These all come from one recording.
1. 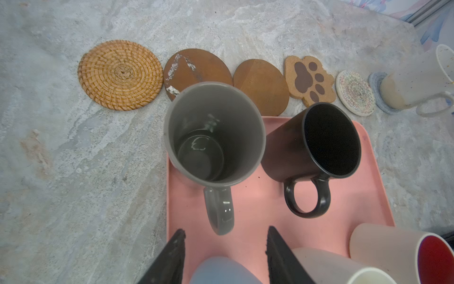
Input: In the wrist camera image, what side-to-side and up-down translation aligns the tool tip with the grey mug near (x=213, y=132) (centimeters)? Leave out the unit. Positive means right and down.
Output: -1.1, -0.5
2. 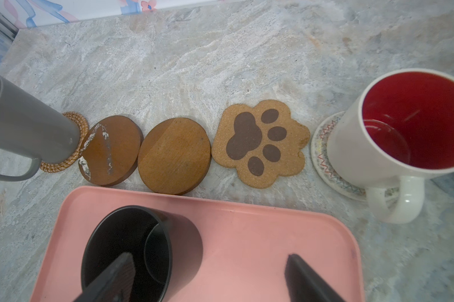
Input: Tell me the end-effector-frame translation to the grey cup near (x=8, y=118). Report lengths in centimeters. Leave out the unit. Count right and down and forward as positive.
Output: -23.7, -2.1, 16.6
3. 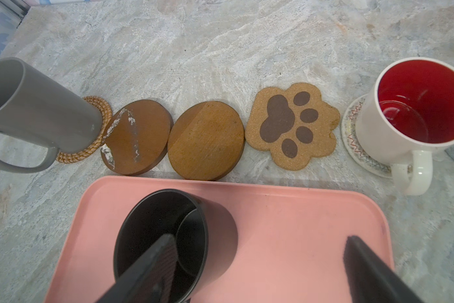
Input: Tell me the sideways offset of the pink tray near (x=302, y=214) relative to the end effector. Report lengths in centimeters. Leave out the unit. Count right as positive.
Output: 5.2
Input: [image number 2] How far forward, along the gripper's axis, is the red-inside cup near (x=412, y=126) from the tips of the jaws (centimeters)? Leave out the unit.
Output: 12.4
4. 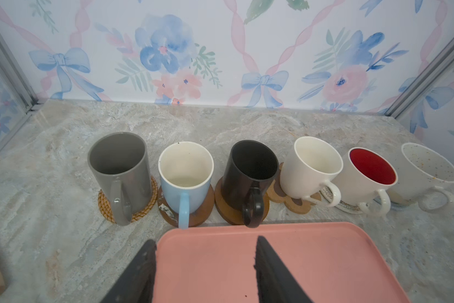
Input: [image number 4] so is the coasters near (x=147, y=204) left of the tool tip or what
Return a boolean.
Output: True
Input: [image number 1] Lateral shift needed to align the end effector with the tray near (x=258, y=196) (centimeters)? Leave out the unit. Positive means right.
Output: 5.4
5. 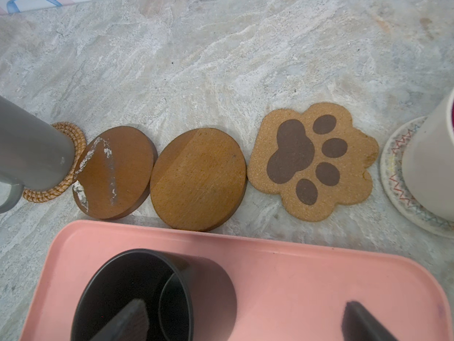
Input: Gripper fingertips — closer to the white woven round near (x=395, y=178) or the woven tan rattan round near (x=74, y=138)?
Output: white woven round
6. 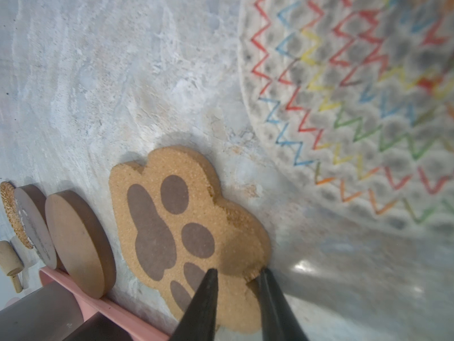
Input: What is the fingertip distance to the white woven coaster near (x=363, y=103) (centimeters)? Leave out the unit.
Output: 8.7
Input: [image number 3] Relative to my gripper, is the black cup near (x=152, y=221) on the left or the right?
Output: left
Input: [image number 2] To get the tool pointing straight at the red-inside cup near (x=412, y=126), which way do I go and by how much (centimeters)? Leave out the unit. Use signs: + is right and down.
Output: 21.0, -2.4
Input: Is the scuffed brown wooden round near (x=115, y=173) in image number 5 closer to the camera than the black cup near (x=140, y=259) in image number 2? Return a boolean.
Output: False
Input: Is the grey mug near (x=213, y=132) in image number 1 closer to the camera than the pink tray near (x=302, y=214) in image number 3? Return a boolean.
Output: True
